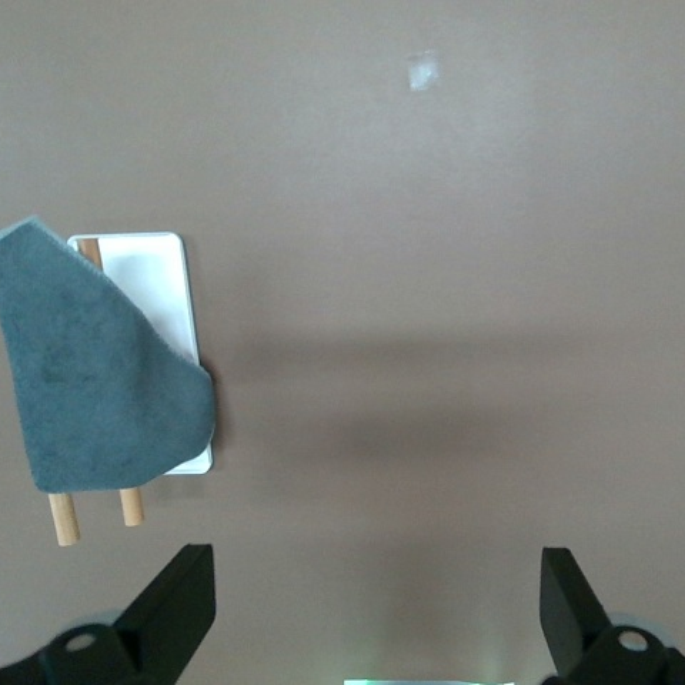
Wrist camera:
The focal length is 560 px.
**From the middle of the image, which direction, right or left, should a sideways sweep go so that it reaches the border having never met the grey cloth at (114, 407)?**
Right

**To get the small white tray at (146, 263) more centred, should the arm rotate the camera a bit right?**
No

